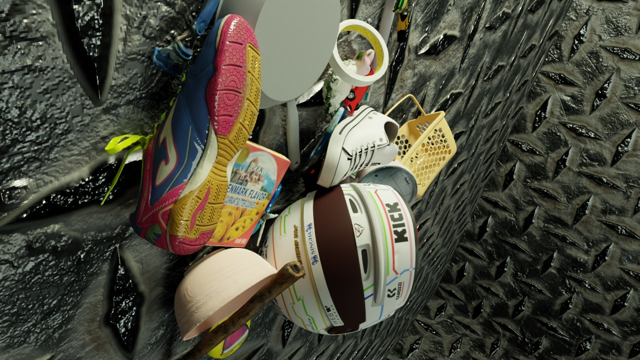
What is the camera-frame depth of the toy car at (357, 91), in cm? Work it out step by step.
Opposite edges: (372, 68), (346, 111)
True span parallel to the image plane ≈ 8.2 cm
Span in pixels = sqrt((372 - 346)^2 + (111 - 68)^2) = 50 px
Focal length ≈ 460 px
Distance from the camera = focal length * true span / span in pixels = 460 * 8.2 / 50 = 75.4 cm
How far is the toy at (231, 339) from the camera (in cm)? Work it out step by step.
Opposite edges: (210, 329), (249, 329)
True span parallel to the image plane ≈ 6.7 cm
Span in pixels = 249 - 210 = 39 px
Distance from the camera = focal length * true span / span in pixels = 460 * 6.7 / 39 = 79.0 cm
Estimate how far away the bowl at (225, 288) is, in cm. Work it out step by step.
Opposite edges: (181, 336), (270, 264)
True span parallel to the image plane ≈ 16.0 cm
Span in pixels = sqrt((270 - 181)^2 + (336 - 264)^2) = 114 px
Distance from the camera = focal length * true span / span in pixels = 460 * 16.0 / 114 = 64.6 cm
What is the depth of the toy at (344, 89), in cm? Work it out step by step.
Opposite edges: (372, 49), (326, 112)
True span parallel to the image plane ≈ 11.8 cm
Span in pixels = sqrt((372 - 326)^2 + (112 - 49)^2) = 78 px
Distance from the camera = focal length * true span / span in pixels = 460 * 11.8 / 78 = 69.6 cm
